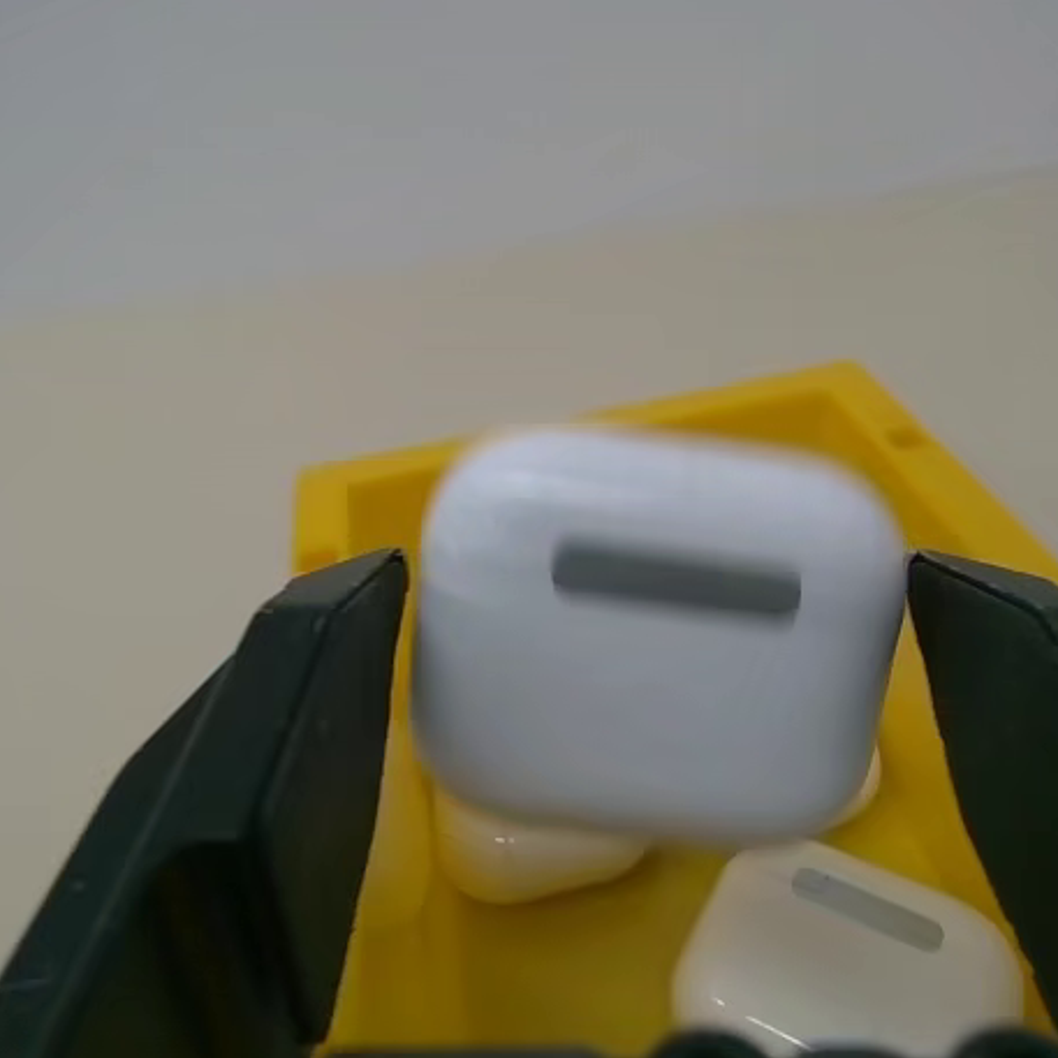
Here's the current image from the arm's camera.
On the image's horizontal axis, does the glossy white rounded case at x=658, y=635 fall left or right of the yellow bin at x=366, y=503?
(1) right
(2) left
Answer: (1)
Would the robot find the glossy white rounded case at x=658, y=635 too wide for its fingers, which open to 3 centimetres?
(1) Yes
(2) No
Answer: (1)
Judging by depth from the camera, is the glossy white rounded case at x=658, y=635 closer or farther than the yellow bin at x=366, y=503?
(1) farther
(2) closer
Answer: (2)
